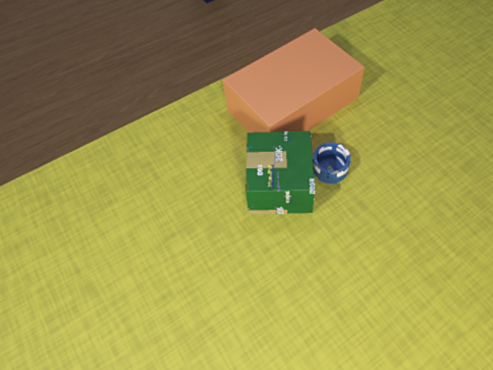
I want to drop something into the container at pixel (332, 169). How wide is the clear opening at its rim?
4.2 cm
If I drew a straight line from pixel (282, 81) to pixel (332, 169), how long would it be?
14.4 cm
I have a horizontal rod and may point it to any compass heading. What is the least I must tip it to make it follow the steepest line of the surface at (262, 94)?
0 deg
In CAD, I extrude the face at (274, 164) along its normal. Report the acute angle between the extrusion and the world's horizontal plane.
90 deg
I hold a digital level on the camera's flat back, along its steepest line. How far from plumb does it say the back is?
59 deg
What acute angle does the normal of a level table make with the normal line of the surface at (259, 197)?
90 deg
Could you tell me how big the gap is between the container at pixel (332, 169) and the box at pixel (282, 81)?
4.4 cm
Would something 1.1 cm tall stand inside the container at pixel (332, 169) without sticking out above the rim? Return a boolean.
true
